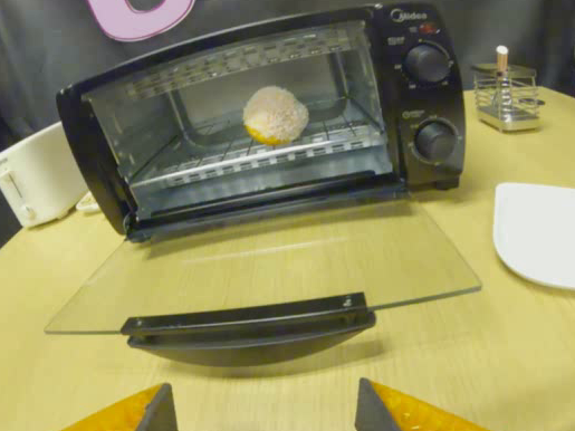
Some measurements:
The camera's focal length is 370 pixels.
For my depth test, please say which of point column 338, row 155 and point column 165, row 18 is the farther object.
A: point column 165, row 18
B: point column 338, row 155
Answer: A
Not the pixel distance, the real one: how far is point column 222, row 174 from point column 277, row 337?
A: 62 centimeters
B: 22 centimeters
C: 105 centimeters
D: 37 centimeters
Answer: B
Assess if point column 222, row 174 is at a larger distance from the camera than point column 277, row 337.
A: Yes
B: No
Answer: A
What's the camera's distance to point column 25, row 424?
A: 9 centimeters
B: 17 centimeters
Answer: B
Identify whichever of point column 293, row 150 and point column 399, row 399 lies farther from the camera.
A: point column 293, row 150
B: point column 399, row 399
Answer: A
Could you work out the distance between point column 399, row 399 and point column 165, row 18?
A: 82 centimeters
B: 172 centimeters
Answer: A
